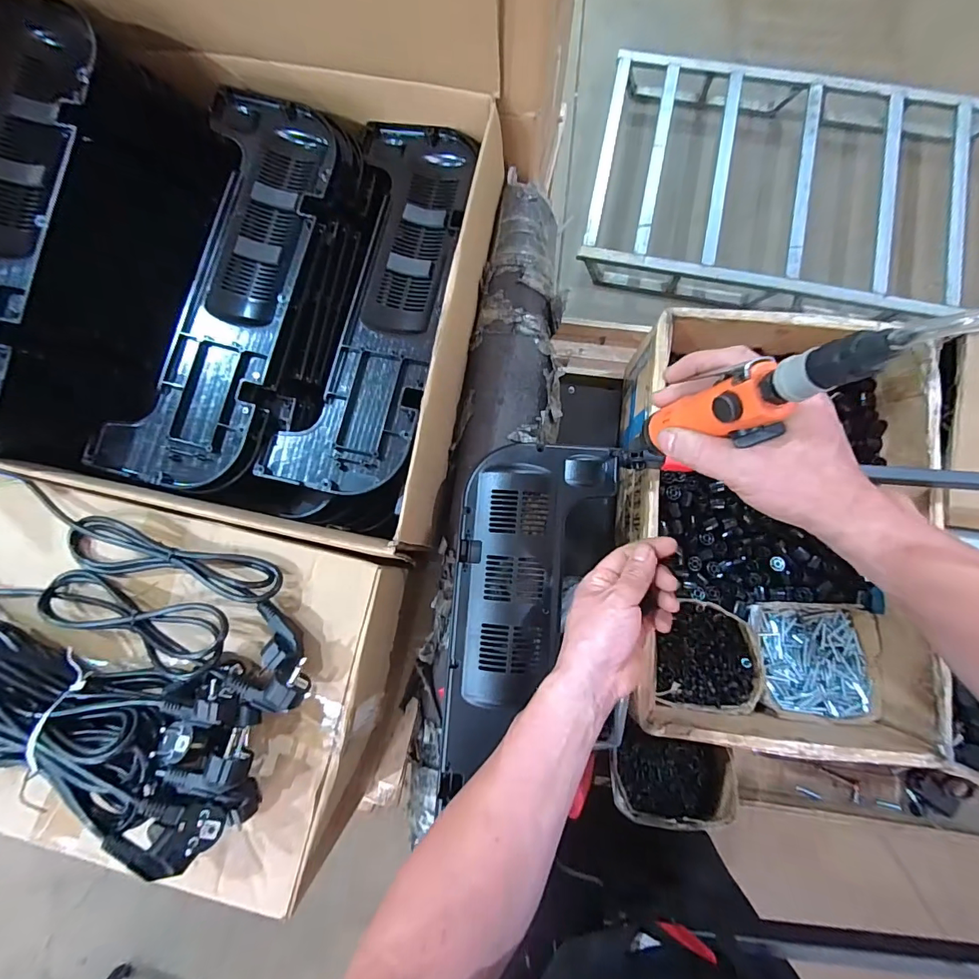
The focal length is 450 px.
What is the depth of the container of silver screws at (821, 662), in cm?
61.3
